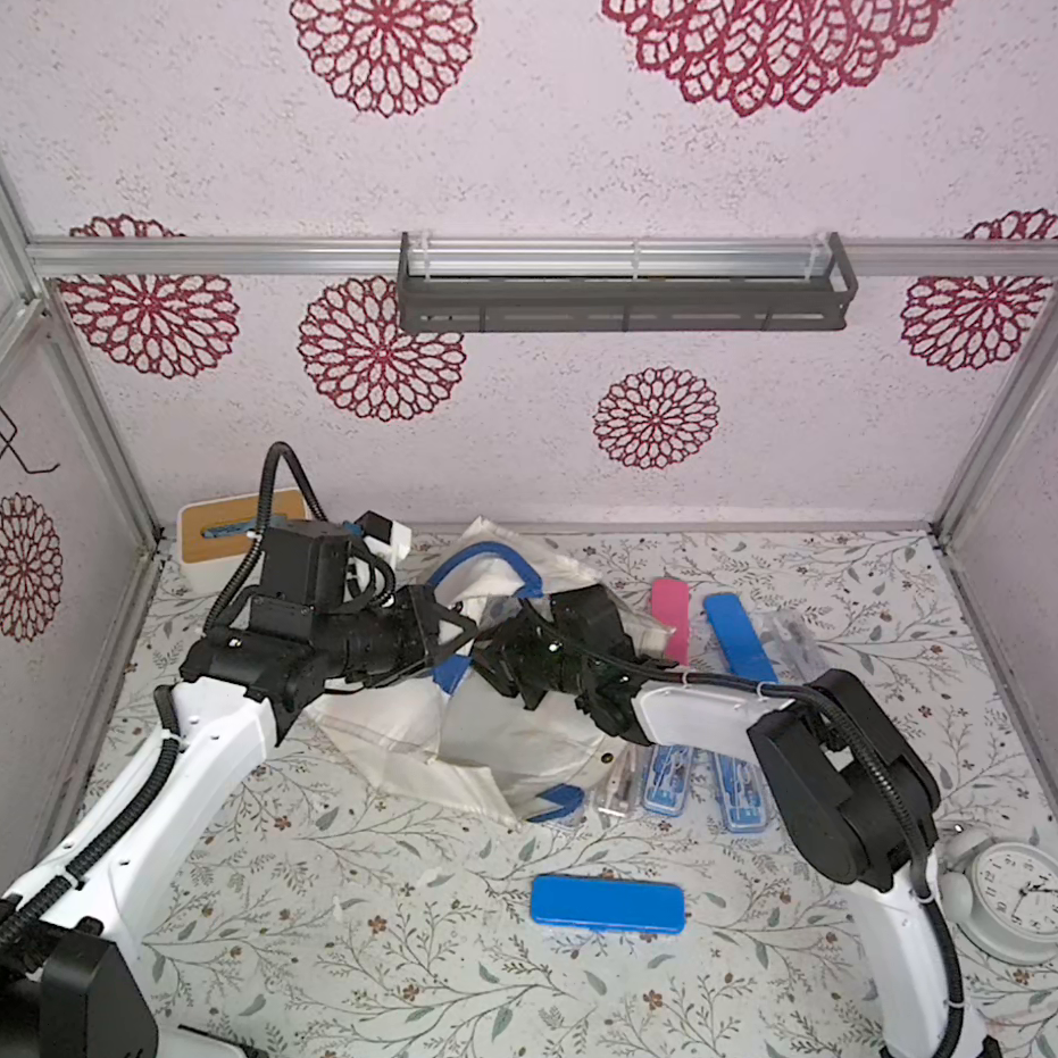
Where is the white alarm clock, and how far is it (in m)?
(1029, 914), 0.842 m
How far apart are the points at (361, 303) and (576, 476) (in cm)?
39.0
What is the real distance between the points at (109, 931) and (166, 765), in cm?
9.9
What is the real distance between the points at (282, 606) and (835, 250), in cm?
72.1
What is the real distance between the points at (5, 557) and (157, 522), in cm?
33.0
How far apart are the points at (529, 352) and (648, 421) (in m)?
0.20
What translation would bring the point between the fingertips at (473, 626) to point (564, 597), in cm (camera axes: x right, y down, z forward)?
8.8, -2.9, 4.6
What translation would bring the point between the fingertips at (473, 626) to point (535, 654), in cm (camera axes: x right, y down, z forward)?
6.1, 3.1, 9.9
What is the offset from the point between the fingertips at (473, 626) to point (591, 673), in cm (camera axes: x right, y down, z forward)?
11.3, 4.5, 2.2
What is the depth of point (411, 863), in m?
0.92
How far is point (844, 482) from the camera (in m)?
1.24
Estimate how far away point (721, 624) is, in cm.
112.9
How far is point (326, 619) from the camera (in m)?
0.67
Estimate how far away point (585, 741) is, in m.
0.93
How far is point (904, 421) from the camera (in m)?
1.15
